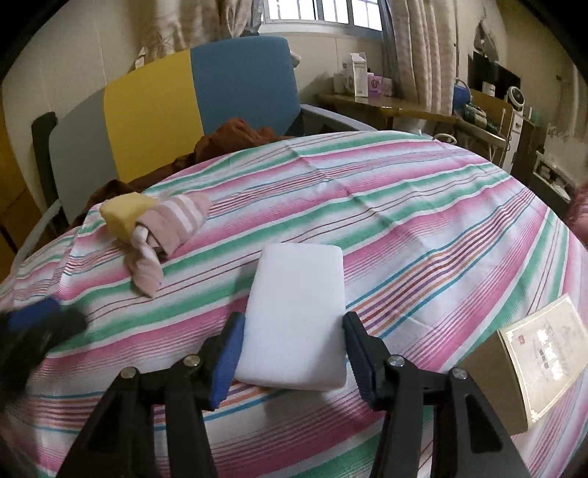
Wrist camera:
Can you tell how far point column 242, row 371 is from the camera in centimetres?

9.8cm

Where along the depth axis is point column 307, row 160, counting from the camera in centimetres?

29.5cm

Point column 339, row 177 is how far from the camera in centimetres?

26.1cm

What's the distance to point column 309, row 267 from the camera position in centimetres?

13.9cm

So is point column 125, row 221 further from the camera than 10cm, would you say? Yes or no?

Yes

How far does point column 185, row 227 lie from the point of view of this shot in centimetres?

18.3cm

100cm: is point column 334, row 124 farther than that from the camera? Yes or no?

No

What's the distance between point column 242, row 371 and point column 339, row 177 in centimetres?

23.8cm

